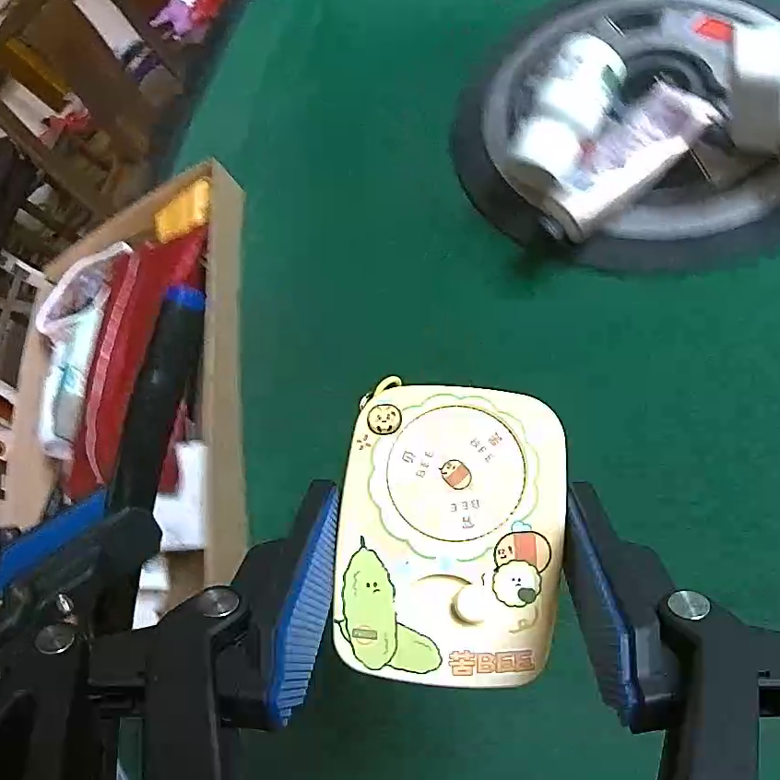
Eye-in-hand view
What gripper opening do I need for the cream case at (452, 519)?
[A] 15.4 centimeters
[B] 8.1 centimeters
[C] 2.3 centimeters
[D] 4.3 centimeters
[D]
How far away does the cream case at (452, 519) sit from the point where this was shot?
[A] 22.3 centimeters
[B] 10.4 centimeters
[C] 48.1 centimeters
[B]
